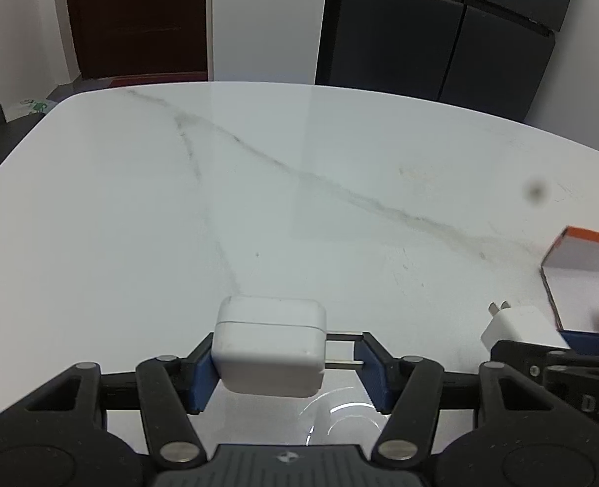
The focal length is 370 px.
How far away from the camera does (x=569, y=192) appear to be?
376 millimetres

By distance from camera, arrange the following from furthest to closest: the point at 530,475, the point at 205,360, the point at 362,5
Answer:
the point at 362,5 → the point at 205,360 → the point at 530,475

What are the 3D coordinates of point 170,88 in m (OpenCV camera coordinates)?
(-0.163, -0.198, 0.421)

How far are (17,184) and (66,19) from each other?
2083mm

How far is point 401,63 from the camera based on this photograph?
1.14 metres

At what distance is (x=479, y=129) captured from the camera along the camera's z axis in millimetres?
438

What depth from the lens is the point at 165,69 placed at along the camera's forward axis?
1.91 metres

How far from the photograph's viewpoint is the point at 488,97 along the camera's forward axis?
3.958 feet

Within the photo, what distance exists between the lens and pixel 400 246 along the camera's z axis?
28.1 centimetres

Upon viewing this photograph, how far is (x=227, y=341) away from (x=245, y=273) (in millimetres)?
129

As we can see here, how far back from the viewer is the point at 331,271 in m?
0.26

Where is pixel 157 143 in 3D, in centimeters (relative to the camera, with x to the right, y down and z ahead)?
(-14.1, -10.0, 34.0)

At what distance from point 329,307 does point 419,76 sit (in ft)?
3.93

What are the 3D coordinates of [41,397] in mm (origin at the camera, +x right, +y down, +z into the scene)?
(-63, 37, 68)

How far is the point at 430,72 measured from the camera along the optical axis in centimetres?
115.1

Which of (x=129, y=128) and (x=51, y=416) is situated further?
(x=129, y=128)

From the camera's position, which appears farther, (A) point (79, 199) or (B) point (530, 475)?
(A) point (79, 199)

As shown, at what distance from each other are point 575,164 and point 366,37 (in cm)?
86.3

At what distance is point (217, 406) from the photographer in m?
0.19

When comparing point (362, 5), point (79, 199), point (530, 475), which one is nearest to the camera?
point (530, 475)

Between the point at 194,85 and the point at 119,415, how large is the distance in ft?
1.29

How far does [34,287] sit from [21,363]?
2.43 inches

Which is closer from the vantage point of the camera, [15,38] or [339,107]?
[339,107]
